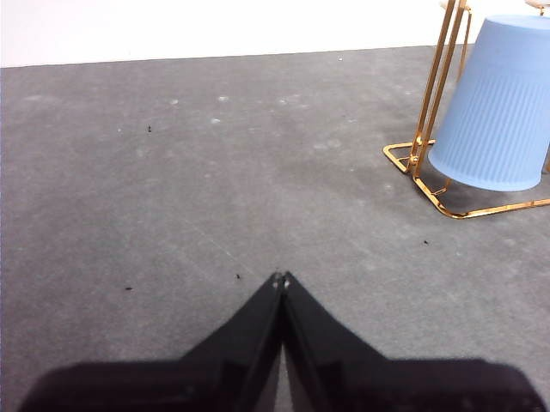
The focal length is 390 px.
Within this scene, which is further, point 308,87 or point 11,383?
point 308,87

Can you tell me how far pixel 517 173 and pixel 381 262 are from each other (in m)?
0.12

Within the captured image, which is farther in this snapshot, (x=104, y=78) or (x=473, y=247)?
(x=104, y=78)

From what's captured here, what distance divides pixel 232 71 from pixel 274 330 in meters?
0.58

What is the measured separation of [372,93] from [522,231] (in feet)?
1.00

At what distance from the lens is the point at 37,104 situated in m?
0.51

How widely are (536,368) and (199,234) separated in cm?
23.5

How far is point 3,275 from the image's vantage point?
0.27 metres

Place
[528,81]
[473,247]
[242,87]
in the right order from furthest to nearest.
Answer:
[242,87]
[473,247]
[528,81]

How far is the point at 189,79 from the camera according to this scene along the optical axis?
1.949 feet

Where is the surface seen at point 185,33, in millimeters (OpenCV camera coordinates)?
(-162, -293, 661)

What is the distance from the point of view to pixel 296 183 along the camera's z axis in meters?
0.37

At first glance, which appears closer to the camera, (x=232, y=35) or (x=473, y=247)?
(x=473, y=247)

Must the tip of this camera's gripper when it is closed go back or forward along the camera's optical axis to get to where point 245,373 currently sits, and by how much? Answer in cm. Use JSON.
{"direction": "back", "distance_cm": 6.0}

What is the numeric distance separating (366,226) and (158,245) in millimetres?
165

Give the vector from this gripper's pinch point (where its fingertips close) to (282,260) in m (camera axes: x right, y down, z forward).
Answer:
(0.001, 0.013, 0.152)

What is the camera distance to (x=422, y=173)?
0.38m

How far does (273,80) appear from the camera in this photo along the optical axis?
23.46 inches

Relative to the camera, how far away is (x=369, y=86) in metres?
0.58

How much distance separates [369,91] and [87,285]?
1.480ft

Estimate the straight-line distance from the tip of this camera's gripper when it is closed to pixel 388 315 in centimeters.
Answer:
14.0

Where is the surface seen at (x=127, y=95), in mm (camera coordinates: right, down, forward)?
(-210, -152, 535)

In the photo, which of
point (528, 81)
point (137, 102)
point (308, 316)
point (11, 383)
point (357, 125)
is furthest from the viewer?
point (137, 102)

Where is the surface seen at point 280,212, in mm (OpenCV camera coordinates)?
(-1, 5, 332)

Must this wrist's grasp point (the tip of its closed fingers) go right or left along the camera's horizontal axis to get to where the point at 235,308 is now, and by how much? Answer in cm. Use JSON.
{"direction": "left", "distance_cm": 2.9}

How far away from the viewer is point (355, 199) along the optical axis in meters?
0.35

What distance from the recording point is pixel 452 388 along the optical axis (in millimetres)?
52
